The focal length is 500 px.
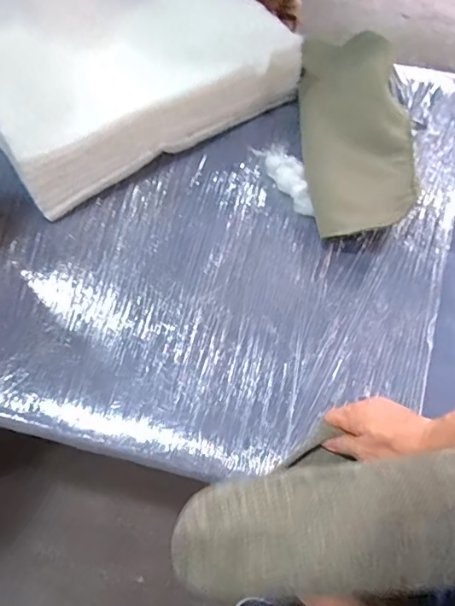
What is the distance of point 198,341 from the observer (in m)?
0.722

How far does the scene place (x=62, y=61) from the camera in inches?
33.74

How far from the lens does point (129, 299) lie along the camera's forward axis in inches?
29.37

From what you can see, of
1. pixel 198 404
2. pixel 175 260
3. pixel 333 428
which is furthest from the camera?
pixel 175 260

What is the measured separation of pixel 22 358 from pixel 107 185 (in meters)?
0.319

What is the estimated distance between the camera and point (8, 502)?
114.2 cm

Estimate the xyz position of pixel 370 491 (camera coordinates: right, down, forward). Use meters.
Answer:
(0.074, 0.098, 0.262)

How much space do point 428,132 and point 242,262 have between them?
1.526ft

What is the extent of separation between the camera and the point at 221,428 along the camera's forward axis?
0.669m

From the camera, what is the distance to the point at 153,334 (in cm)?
71.8

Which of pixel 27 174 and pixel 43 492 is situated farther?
pixel 43 492

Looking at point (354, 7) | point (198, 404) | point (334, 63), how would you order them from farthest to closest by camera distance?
point (354, 7) > point (334, 63) > point (198, 404)

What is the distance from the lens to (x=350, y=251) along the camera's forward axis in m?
0.813

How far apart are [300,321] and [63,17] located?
69.2 cm

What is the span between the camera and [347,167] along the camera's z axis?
0.845m

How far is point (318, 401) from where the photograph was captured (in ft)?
2.264

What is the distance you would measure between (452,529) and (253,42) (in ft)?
2.750

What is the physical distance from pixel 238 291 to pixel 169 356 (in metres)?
0.153

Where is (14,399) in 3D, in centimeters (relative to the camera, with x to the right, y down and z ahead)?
(-29.6, 13.4, 67.9)

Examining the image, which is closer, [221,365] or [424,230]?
[221,365]

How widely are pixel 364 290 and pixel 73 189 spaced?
0.491 meters

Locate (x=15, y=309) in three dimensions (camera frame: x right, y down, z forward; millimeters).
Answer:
(-313, 9, 721)

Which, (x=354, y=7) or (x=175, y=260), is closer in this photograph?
(x=175, y=260)
